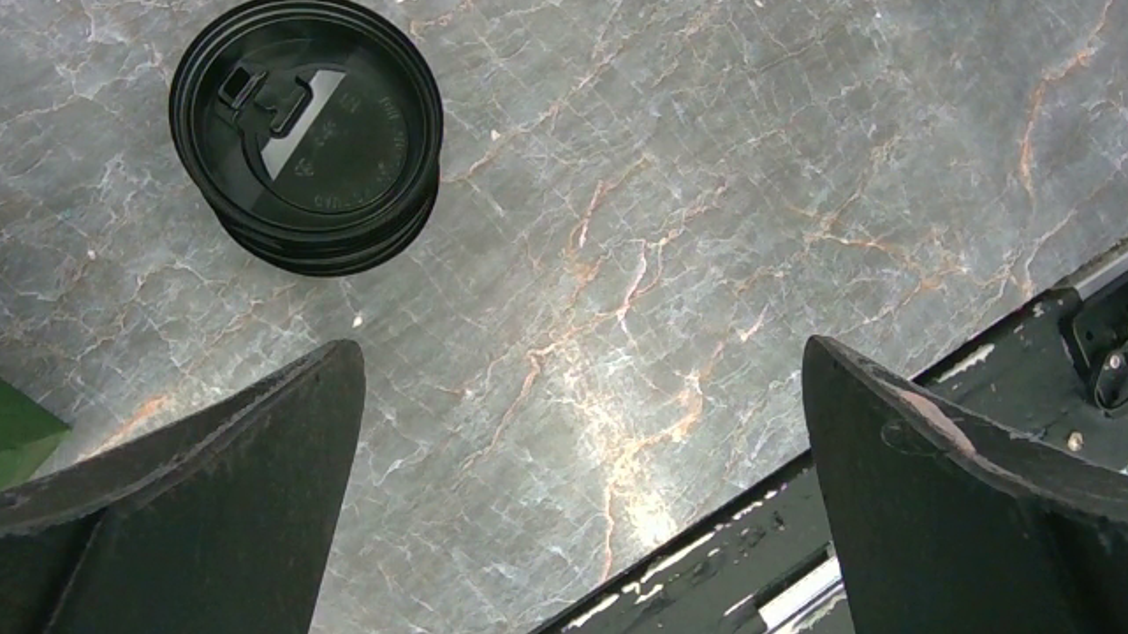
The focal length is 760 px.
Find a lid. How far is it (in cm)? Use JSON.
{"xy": [305, 106], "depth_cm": 28.0}
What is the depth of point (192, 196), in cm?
31.8
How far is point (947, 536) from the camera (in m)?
0.088
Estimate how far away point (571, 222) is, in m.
0.370
